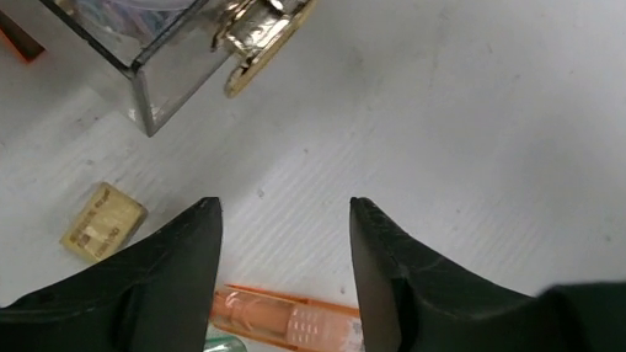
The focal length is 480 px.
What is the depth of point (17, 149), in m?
0.220
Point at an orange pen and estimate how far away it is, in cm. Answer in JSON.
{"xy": [292, 323], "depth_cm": 22.2}
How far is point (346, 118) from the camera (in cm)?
26.1
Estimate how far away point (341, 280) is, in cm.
24.3
